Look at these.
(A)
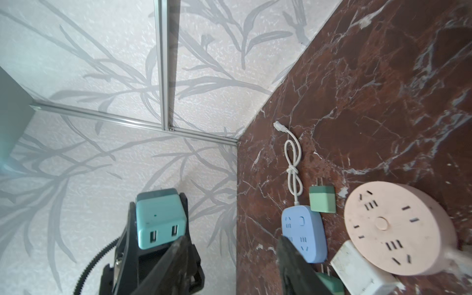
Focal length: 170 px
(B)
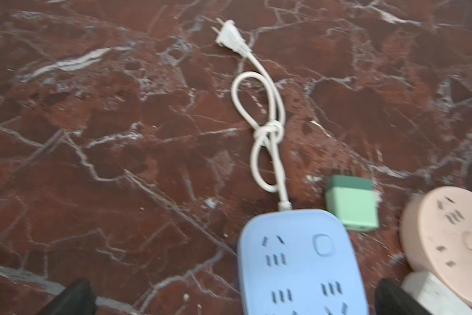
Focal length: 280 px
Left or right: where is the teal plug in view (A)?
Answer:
Left.
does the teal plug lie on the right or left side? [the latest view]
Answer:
Right.
